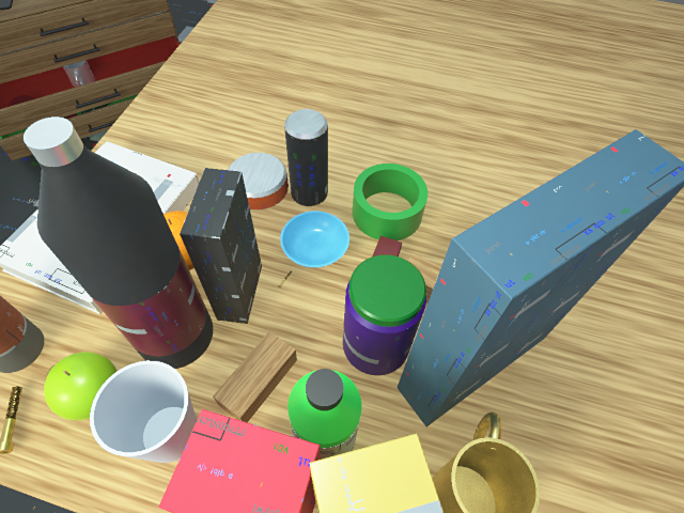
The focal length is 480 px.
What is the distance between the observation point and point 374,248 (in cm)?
64.4

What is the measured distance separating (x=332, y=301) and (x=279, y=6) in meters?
0.678

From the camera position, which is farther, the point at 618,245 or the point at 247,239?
the point at 247,239

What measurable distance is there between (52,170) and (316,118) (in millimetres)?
333

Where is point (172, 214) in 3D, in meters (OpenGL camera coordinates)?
(-0.205, 0.051, -0.582)

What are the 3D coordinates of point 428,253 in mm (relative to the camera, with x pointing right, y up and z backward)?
(115, 4, -641)

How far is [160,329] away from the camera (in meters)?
0.466

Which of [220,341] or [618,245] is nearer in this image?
[618,245]

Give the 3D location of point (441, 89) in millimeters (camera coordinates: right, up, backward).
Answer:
(174, 291, -833)

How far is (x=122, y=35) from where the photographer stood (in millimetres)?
1689

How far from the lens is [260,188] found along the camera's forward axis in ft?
2.137

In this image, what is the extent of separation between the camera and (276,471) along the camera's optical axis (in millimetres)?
342

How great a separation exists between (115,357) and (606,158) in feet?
1.733

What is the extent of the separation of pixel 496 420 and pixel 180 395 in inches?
12.12

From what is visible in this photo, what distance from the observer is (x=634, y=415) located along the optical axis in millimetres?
529

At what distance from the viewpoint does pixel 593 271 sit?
1.308ft

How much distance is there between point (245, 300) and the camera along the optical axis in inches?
21.74

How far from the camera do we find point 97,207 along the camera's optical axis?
0.339 metres

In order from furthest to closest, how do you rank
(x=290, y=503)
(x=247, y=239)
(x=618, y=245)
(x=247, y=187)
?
(x=247, y=187) → (x=247, y=239) → (x=618, y=245) → (x=290, y=503)

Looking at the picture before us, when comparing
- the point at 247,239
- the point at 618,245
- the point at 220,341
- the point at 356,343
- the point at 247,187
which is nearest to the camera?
the point at 618,245

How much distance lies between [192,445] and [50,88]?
6.050ft

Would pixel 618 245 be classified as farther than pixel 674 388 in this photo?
No

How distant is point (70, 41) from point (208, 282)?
1.553 meters
